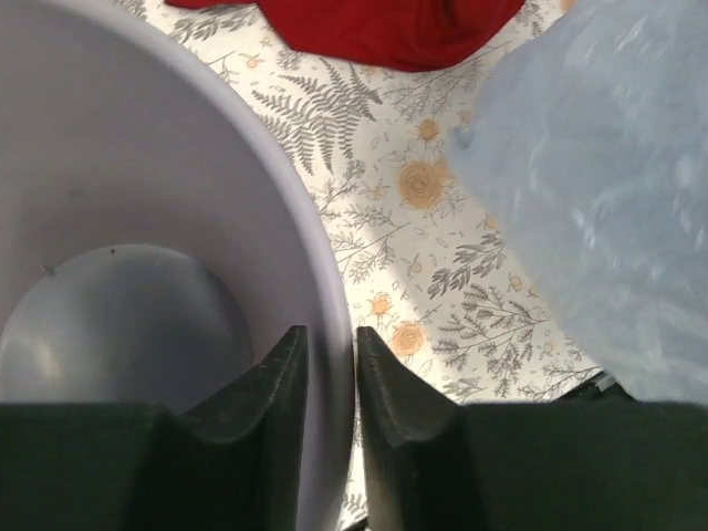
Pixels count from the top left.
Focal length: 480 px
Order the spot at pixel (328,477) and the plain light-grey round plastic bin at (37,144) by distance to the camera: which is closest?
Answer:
The spot at pixel (328,477).
